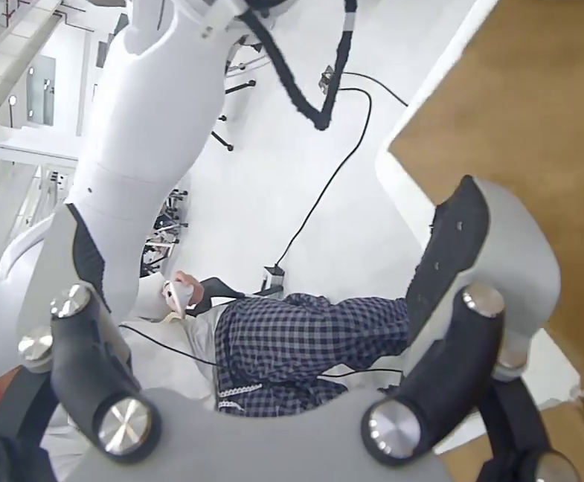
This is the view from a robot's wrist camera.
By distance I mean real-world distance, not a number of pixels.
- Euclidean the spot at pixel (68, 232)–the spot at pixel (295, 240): 1.70 metres
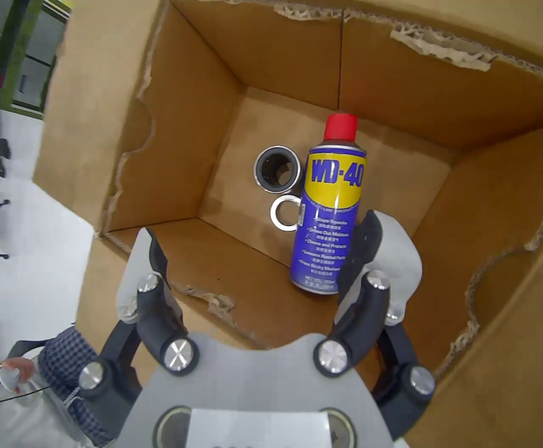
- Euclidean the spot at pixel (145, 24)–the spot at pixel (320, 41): 0.15 metres
